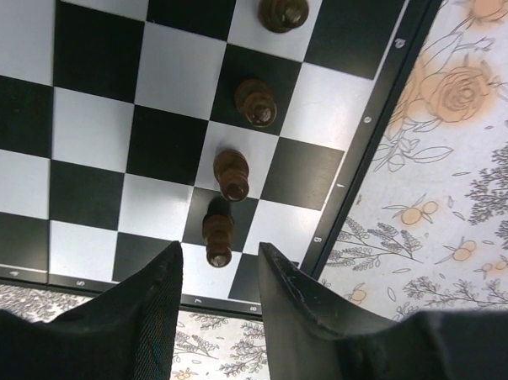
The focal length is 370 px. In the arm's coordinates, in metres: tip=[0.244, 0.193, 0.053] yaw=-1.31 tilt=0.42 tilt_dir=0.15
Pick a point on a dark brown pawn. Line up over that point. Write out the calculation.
Dark brown pawn: at (231, 168)
Going straight down, the gripper lands at: (219, 229)
Error right in the image ~ 0.005 m
Error up in the image ~ 0.030 m
Image right, in the arm's axes = (cos(yaw), sin(yaw)) = (cos(-1.31), sin(-1.31)) = (0.258, -0.966)
Image up, in the arm's axes = (-sin(yaw), cos(yaw)) = (0.966, 0.258)
Move = error right * image right + error up * image up = 0.005 * (0.258, -0.966) + 0.030 * (0.966, 0.258) = (0.030, 0.003) m
New position = tip + move = (0.244, 0.193) + (0.030, 0.003) = (0.274, 0.196) m
Distance to move = sqrt(0.030**2 + 0.003**2) = 0.030 m
Lined up before the move (within 0.02 m)? 0.030 >= 0.02, so no
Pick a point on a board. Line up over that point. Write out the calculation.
Board: at (52, 119)
Going straight down, the gripper lands at: (219, 229)
Error right in the image ~ -0.068 m
Error up in the image ~ 0.048 m
Image right, in the arm's axes = (cos(yaw), sin(yaw)) = (cos(-1.31), sin(-1.31)) = (0.258, -0.966)
Image up, in the arm's axes = (-sin(yaw), cos(yaw)) = (0.966, 0.258)
Move = error right * image right + error up * image up = -0.068 * (0.258, -0.966) + 0.048 * (0.966, 0.258) = (0.029, 0.078) m
New position = tip + move = (0.244, 0.193) + (0.029, 0.078) = (0.273, 0.271) m
Distance to move = sqrt(0.029**2 + 0.078**2) = 0.083 m
Lined up before the move (within 0.02 m)? 0.083 >= 0.02, so no
